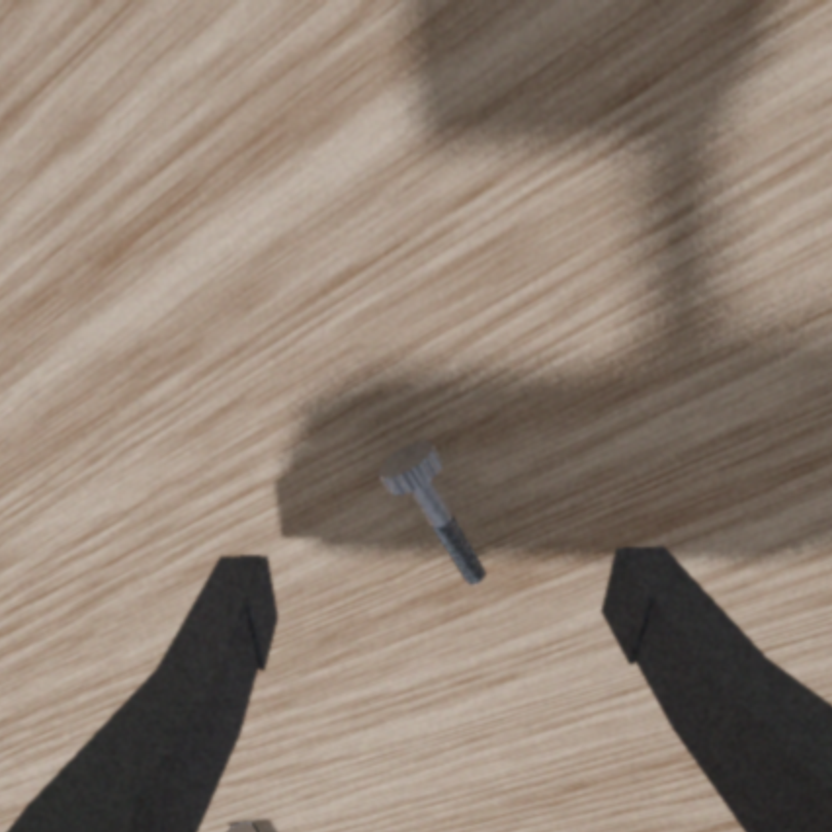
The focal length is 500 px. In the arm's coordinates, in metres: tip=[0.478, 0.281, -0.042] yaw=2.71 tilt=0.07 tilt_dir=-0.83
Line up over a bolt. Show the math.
Bolt: at (415, 475)
Where the gripper would land: (436, 523)
Error right in the image ≈ -0.006 m
Error up in the image ≈ 0.022 m
Image right, in the arm's axes = (cos(yaw), sin(yaw)) = (cos(2.71), sin(2.71)) = (-0.908, 0.418)
Image up, in the arm's axes = (-sin(yaw), cos(yaw)) = (-0.418, -0.908)
Move = error right · image right + error up · image up = -0.006 · (-0.908, 0.418) + 0.022 · (-0.418, -0.908) = (-0.004, -0.022) m
New position = tip + move = (0.478, 0.281) + (-0.004, -0.022) = (0.474, 0.259) m
Length of the move = √((-0.004)² + (-0.022)²) = 0.022 m
Already lined up (within 0.02 m)? 0.022 ≥ 0.02, so no
